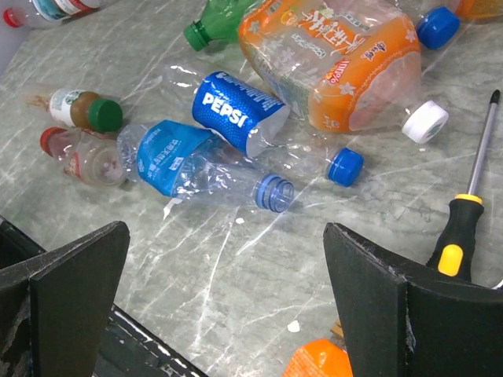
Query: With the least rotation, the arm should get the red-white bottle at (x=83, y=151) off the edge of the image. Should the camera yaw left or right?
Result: Right.
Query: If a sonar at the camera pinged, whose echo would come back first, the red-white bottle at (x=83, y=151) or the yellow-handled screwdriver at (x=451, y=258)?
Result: The yellow-handled screwdriver.
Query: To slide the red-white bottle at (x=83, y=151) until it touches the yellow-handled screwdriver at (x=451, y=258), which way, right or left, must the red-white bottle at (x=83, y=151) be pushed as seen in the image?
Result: Right.
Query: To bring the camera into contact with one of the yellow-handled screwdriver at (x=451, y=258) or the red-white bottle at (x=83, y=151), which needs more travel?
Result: The red-white bottle.
